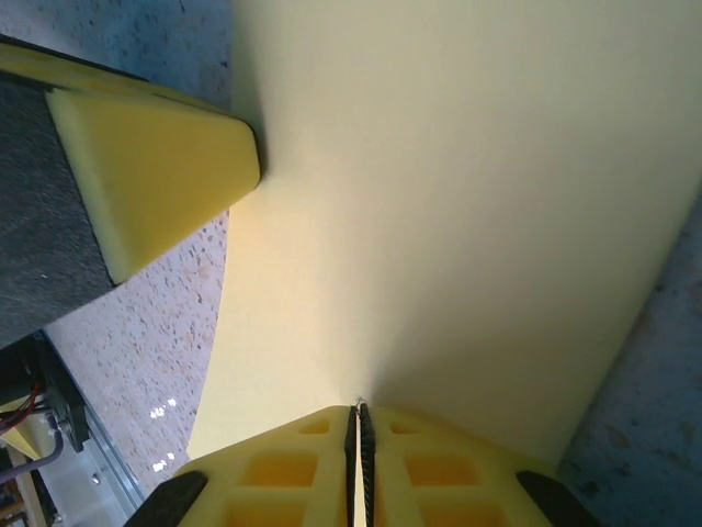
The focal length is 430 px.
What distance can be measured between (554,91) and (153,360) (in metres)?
0.192

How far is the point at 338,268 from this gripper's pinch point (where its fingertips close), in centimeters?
3.5

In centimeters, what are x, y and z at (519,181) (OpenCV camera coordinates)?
(2.4, -1.3, 6.2)

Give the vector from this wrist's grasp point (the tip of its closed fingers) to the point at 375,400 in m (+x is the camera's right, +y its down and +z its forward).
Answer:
(0.004, -0.005, 0.003)

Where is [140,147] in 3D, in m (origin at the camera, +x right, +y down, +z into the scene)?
(-0.037, -0.021, 0.075)

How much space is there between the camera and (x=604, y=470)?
2.56 inches

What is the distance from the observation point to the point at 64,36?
16.4 centimetres

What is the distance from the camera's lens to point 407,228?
7.8 centimetres

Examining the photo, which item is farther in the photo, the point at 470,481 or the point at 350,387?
the point at 350,387

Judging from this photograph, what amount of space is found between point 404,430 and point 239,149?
0.220 feet

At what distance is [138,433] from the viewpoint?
0.244 metres

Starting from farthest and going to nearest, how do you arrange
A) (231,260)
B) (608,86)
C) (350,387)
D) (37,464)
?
(37,464)
(231,260)
(350,387)
(608,86)

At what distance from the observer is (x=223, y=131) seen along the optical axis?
0.292 feet

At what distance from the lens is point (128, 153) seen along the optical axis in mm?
74

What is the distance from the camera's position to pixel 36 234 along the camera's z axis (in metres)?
0.072

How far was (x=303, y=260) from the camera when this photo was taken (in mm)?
101

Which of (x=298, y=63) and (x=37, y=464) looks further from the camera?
(x=37, y=464)

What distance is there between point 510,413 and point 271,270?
0.065 metres

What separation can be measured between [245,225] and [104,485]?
1.159ft

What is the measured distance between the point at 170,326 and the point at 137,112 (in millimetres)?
112

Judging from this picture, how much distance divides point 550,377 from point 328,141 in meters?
0.059

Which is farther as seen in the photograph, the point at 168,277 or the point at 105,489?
the point at 105,489

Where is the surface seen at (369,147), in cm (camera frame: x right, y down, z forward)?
(0.3, -2.2, 7.9)

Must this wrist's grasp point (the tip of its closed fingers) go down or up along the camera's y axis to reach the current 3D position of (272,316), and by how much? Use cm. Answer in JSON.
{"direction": "up", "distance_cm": 2.2}

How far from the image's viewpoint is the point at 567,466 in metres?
0.069

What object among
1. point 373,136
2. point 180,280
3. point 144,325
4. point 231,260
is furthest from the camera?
point 144,325

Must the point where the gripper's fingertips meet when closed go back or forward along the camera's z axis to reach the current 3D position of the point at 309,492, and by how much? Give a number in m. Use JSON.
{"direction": "back", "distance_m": 0.035}
